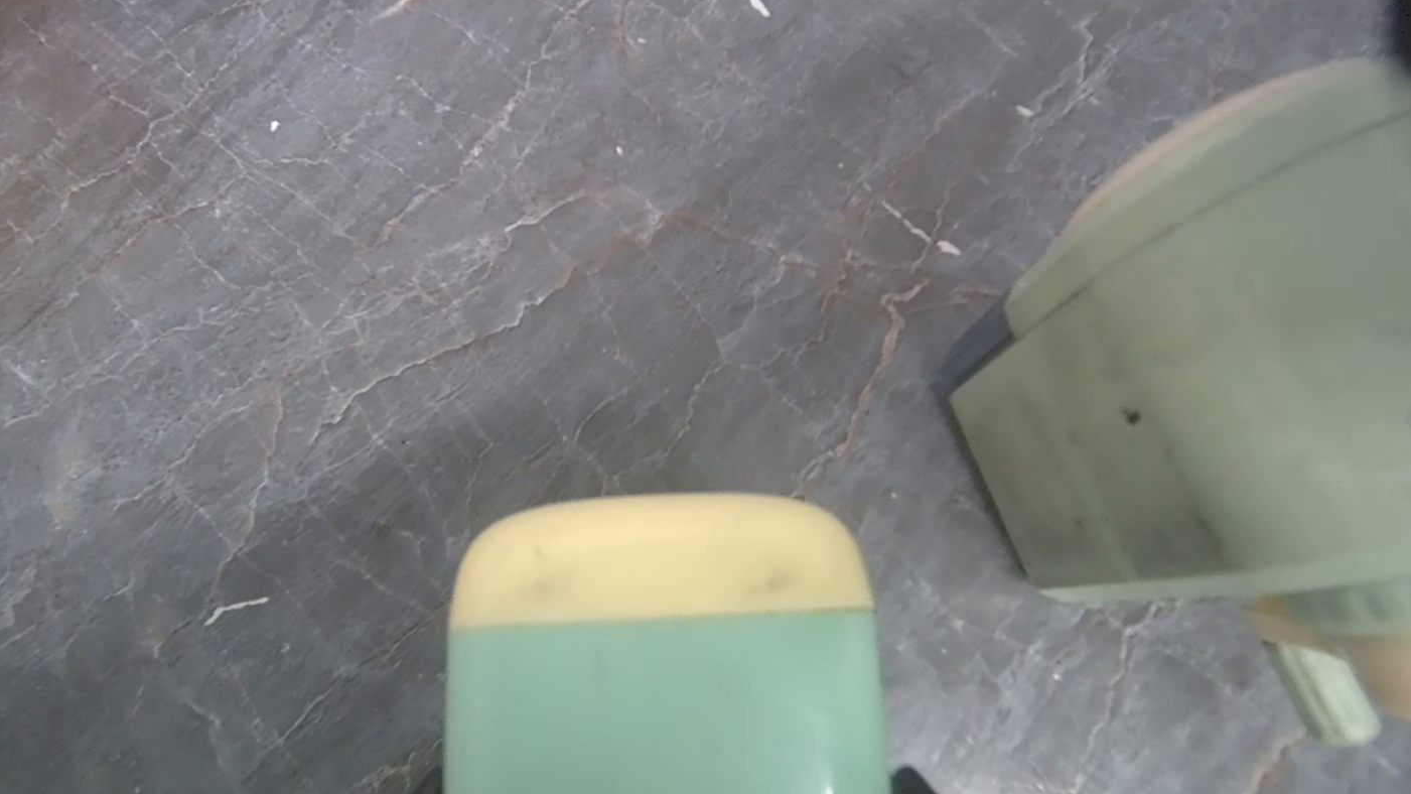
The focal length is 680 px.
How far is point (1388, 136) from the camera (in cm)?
8.4
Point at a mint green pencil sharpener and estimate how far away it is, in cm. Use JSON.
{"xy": [657, 747], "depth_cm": 7.5}
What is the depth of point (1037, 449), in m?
0.14
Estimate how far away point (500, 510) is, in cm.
16.2
